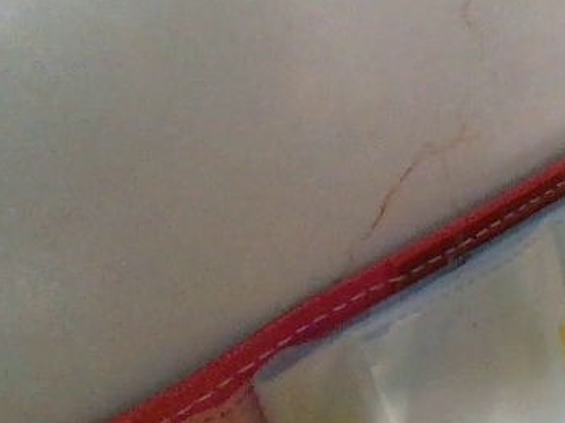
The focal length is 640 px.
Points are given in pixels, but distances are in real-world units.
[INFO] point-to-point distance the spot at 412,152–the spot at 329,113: 0.6 inches.
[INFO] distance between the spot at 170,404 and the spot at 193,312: 0.4 inches.
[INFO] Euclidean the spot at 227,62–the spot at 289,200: 0.7 inches.
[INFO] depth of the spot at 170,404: 2.9 inches.
